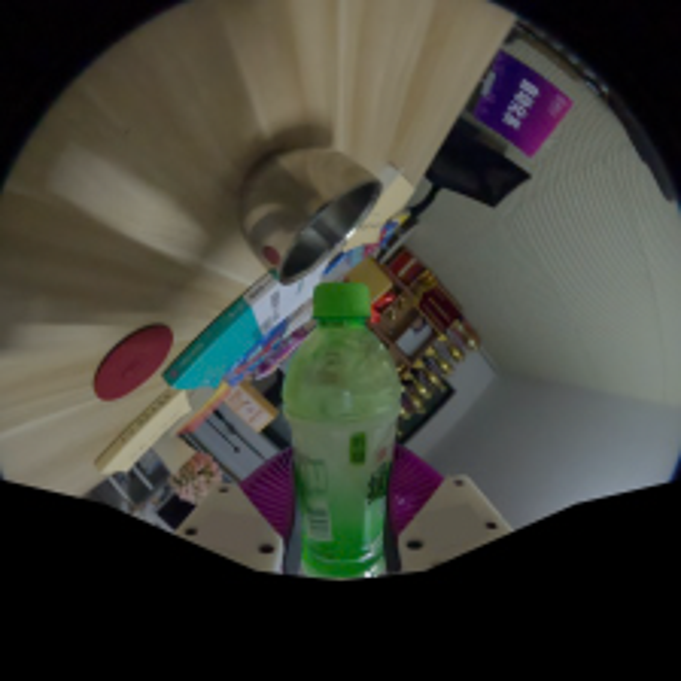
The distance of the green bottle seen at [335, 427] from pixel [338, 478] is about 2.5 centimetres.
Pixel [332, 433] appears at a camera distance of 9.3 centimetres.
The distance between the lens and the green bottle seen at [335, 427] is 9.3 centimetres.
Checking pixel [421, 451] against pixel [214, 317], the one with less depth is pixel [214, 317].
